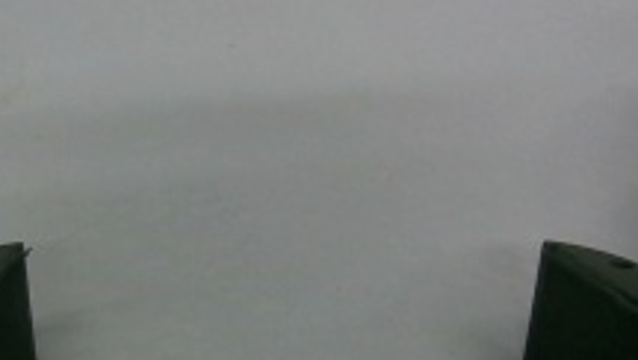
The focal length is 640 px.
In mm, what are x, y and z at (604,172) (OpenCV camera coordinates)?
(48, -1, 116)

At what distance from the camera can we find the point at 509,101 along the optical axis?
0.127m

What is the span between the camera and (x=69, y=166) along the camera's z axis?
106 millimetres

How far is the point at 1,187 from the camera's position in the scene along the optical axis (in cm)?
10.1

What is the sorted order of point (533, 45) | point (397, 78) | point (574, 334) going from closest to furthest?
1. point (574, 334)
2. point (397, 78)
3. point (533, 45)

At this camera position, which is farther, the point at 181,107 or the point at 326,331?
the point at 181,107

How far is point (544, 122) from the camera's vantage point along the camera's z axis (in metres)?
0.124

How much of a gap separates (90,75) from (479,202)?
78 mm

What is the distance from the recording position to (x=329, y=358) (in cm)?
9.1

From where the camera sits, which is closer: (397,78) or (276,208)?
(276,208)

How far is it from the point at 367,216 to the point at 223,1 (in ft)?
0.235

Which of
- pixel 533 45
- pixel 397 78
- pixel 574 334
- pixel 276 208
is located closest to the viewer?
pixel 574 334

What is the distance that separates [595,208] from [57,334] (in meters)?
0.086

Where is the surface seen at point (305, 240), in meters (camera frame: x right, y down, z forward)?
(-0.002, 0.010, 0.101)

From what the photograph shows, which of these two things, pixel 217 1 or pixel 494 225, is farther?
pixel 217 1

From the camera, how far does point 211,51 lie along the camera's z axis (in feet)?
0.431

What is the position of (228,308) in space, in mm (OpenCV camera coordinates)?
(-13, 19, 93)

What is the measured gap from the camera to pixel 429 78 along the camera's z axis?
0.130m

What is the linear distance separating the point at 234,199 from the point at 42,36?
0.222ft

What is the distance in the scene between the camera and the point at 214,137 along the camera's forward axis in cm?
11.4

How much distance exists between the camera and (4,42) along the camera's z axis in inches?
5.36

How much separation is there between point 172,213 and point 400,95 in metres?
0.050

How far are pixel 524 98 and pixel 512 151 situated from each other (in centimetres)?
1.5
